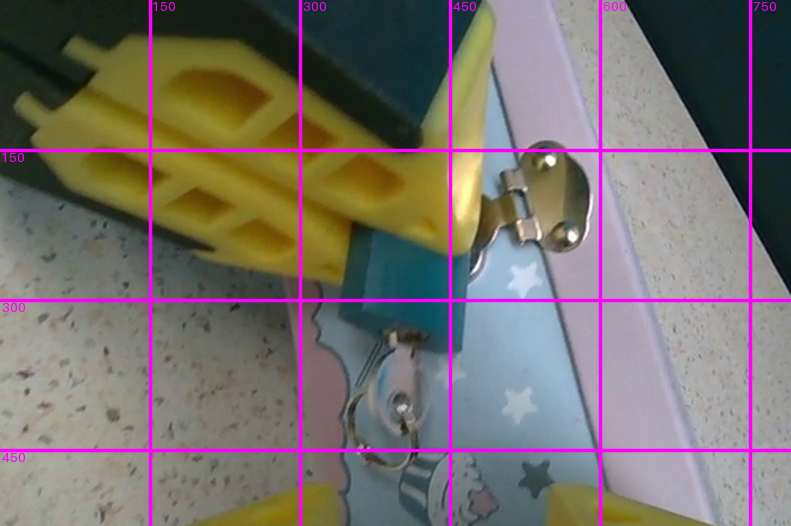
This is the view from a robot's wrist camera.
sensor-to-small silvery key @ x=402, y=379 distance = 12.1 cm
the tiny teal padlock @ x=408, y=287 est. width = 1.5 cm
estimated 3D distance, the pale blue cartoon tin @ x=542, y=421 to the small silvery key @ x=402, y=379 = 2.8 cm
